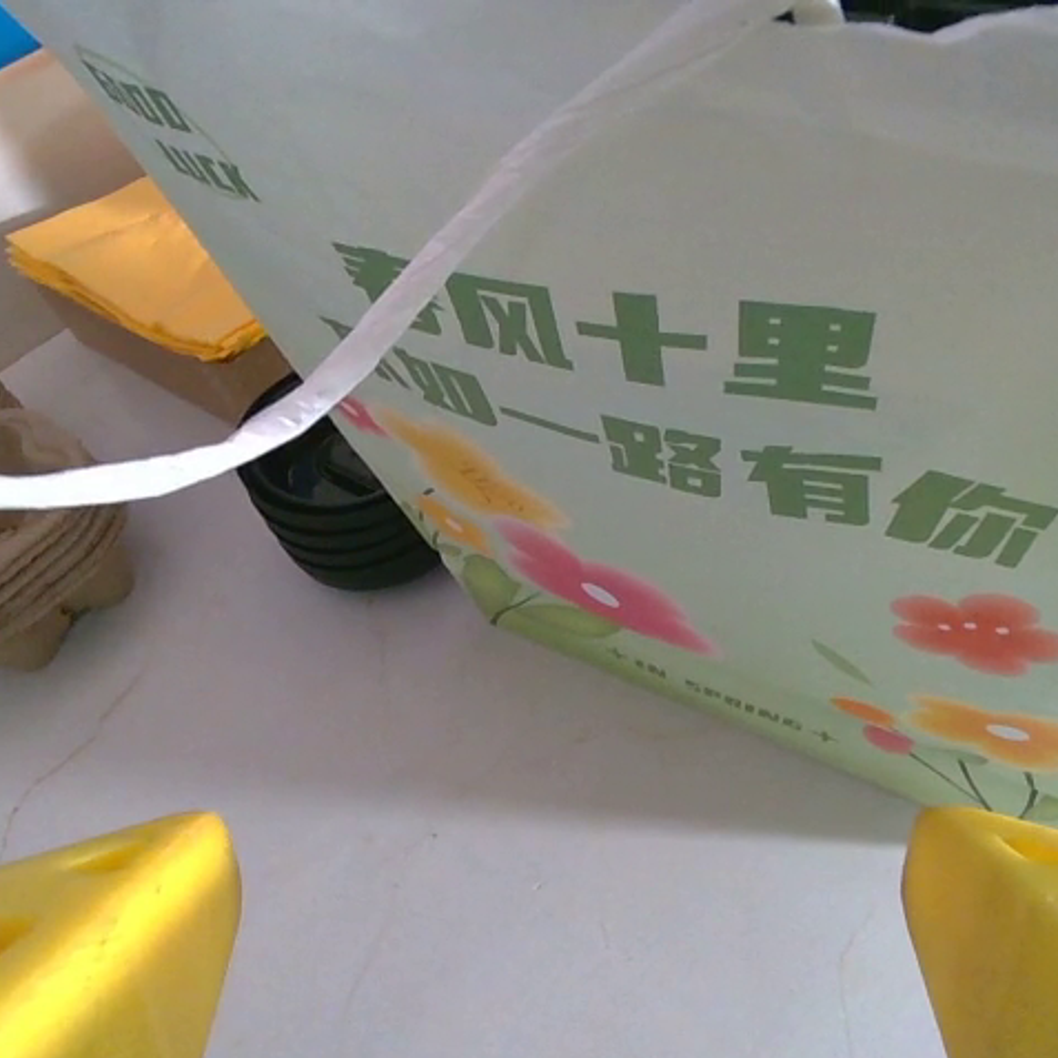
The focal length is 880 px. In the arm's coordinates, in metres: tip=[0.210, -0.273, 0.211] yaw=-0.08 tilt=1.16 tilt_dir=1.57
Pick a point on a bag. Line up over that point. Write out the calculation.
Bag: at (815, 389)
Spot straight below the gripper: below the image
Gap right in the image ~ 0.037 m
Gap up in the image ~ 0.060 m
Image right, in the arm's axes = (cos(yaw), sin(yaw)) = (cos(-0.08), sin(-0.08)) = (0.997, -0.080)
Image up, in the arm's axes = (-sin(yaw), cos(yaw)) = (0.080, 0.997)
Move = gap right * image right + gap up * image up = 0.037 * (0.997, -0.080) + 0.060 * (0.080, 0.997) = (0.042, 0.057) m
Target = tip + move = (0.210, -0.273) + (0.042, 0.057) = (0.252, -0.216) m
Length of the move = sqrt(0.042**2 + 0.057**2) = 0.071 m
Lined up already (within 0.02 m)? 0.071 >= 0.02, so no
